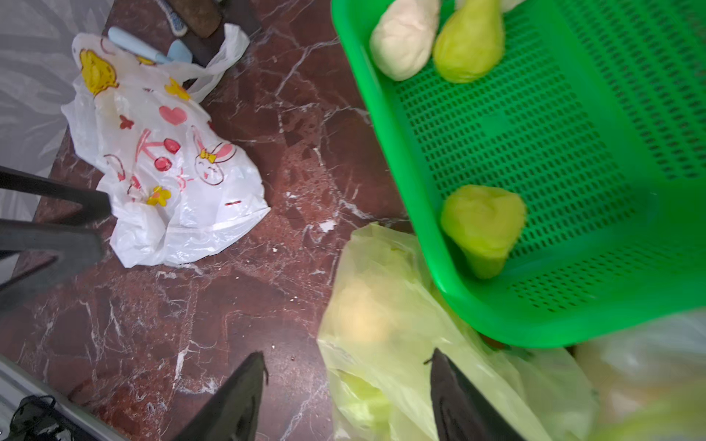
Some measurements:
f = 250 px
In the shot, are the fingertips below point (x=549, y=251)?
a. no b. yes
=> b
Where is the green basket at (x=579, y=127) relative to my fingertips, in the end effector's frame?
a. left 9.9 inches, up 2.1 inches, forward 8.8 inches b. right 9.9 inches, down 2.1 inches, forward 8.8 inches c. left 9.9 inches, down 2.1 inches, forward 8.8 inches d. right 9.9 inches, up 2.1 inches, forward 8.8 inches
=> d
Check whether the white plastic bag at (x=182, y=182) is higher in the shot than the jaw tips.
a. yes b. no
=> a
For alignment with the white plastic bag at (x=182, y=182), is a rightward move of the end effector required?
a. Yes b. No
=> b
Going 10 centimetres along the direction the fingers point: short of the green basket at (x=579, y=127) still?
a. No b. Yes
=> b
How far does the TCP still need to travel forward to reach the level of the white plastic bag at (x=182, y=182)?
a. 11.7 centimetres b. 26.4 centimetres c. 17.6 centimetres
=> b
